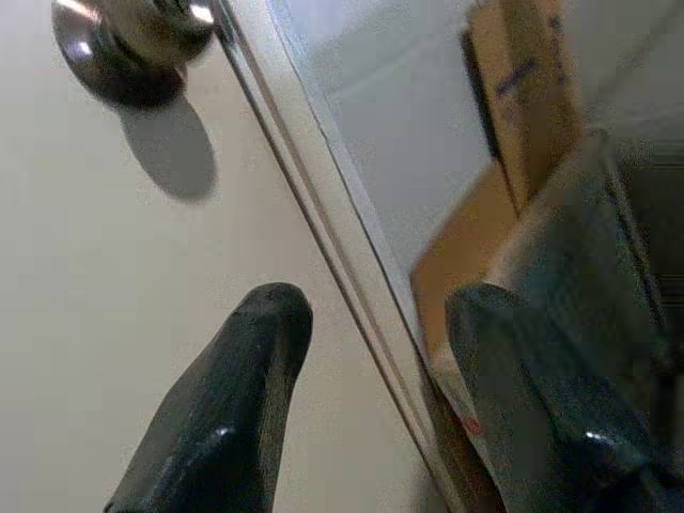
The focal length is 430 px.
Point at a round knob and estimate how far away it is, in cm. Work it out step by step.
Location: (134, 42)
Endpoints: (63, 55), (198, 55)
Size in pixels = 198 - 63 = 135 px
True size: about 7.2 cm
Distance from the camera = focal length * true size / size in pixels = 430 * 7.2 / 135 = 22.9 cm
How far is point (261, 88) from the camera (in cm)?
33.1
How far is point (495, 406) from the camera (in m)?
0.081
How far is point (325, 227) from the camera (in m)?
0.385
